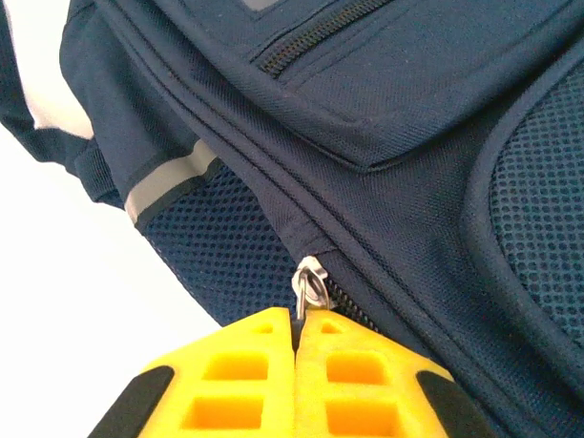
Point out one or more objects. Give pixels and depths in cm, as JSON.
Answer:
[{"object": "student bag", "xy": [416, 130], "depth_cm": 10.2}]

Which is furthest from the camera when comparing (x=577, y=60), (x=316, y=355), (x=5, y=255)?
(x=5, y=255)

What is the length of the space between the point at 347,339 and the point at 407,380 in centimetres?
1.6

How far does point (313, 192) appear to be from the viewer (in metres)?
0.106

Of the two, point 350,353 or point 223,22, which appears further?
point 223,22

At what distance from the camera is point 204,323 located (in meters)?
0.207

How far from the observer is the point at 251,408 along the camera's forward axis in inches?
2.28

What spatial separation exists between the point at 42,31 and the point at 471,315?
0.859ft

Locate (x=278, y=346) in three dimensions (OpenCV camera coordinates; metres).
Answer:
(-0.003, 0.025, 0.072)

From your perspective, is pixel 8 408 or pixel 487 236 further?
pixel 8 408

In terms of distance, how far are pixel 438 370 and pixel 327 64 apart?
0.296ft

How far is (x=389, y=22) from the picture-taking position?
116mm

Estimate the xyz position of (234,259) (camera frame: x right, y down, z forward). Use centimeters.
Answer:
(-1.9, 1.3, 12.1)

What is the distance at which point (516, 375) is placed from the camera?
0.081m

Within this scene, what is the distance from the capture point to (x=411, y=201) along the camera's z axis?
0.102 metres

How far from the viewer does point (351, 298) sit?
0.310 ft

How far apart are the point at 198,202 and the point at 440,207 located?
79 mm

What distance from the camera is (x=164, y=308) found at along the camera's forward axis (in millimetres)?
210
